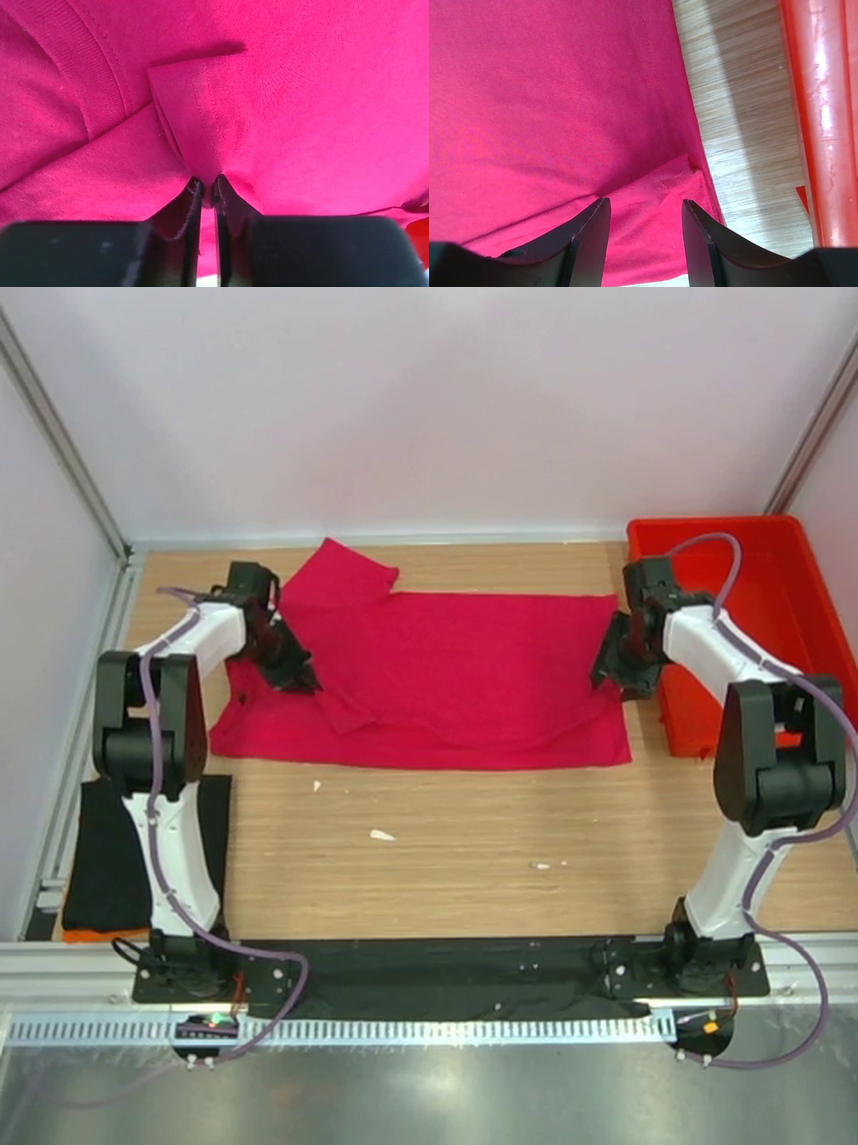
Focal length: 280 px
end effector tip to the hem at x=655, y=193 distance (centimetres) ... 3
